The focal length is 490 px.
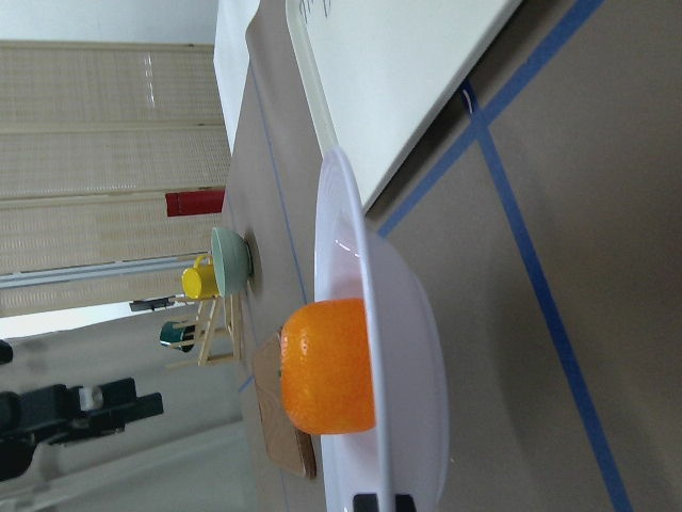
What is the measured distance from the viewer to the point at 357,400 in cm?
19.0

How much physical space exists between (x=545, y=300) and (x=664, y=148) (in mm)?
88

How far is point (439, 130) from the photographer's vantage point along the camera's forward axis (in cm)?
30.0

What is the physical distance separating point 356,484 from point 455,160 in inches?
7.20

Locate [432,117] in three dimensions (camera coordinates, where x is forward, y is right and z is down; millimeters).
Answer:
(289, 53, -80)

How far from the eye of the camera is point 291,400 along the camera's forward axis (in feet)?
0.652

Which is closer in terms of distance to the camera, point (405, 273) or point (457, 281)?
point (405, 273)

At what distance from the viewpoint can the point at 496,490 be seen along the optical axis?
0.959 ft

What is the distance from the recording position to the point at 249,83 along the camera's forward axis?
74.7cm

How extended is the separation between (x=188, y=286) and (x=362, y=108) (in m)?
0.750

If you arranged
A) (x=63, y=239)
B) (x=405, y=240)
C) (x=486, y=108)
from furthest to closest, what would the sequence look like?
(x=63, y=239) → (x=405, y=240) → (x=486, y=108)

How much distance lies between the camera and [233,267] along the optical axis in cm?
89.7

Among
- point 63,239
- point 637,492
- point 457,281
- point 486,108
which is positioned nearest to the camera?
point 637,492

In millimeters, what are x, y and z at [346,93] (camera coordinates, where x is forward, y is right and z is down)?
(412, 4, -135)

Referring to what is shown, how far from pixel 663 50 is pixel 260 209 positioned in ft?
2.178

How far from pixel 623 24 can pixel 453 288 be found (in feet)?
0.553

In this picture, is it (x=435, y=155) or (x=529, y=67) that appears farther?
(x=435, y=155)

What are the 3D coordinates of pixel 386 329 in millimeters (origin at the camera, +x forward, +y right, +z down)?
(159, 14, 24)

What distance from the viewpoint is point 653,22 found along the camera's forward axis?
17.1 centimetres

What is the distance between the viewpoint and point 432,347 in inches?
6.96

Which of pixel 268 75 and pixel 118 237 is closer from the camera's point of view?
pixel 268 75

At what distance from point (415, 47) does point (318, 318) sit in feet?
0.643

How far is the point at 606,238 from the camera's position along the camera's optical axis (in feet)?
0.657
